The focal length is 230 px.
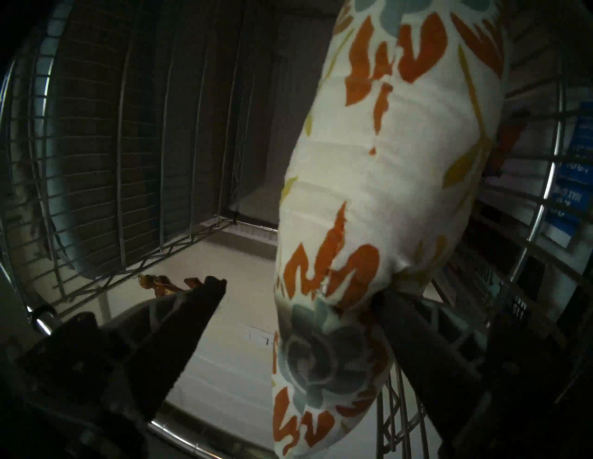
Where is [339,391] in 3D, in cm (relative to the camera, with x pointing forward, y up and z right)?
(11.0, -8.6, 2.4)

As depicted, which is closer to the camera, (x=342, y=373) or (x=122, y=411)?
(x=122, y=411)

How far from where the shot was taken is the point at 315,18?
505 millimetres

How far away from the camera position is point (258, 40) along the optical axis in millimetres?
455

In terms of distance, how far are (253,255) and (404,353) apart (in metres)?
0.599

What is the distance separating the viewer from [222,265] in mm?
687

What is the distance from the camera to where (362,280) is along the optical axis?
0.093 meters

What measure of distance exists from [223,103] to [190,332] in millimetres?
451

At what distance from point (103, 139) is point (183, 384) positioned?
1.213 meters

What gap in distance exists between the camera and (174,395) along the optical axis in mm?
1055

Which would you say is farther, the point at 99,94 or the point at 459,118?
the point at 99,94

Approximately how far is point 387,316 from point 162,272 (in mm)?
848

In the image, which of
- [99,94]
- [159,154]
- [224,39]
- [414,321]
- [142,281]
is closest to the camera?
[414,321]

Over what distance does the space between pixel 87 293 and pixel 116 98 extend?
0.237 m

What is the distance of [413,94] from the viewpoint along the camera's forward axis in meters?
0.079

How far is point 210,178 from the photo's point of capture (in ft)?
1.472

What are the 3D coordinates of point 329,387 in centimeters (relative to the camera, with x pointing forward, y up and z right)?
(11.0, -8.3, 1.8)

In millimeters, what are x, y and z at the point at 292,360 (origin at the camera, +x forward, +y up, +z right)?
(115, -70, -1)

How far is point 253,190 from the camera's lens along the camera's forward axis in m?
0.652

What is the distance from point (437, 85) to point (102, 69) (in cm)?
30.6

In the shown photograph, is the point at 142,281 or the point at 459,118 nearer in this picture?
the point at 459,118

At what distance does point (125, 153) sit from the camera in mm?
254

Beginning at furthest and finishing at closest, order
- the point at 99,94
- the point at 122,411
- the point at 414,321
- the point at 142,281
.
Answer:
the point at 142,281
the point at 99,94
the point at 414,321
the point at 122,411
